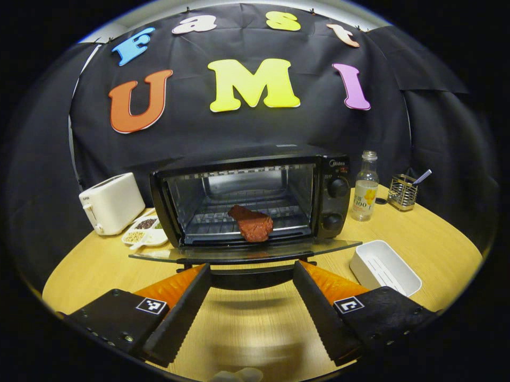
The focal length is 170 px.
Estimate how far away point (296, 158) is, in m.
0.231
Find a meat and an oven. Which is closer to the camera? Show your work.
Meat: pixel (250, 224), depth ≈ 29.4 cm
Oven: pixel (256, 199), depth ≈ 43.1 cm
Compare the depths: 29.4 < 43.1
Closer to the camera: meat
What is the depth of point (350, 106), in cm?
52.1
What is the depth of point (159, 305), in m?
0.060
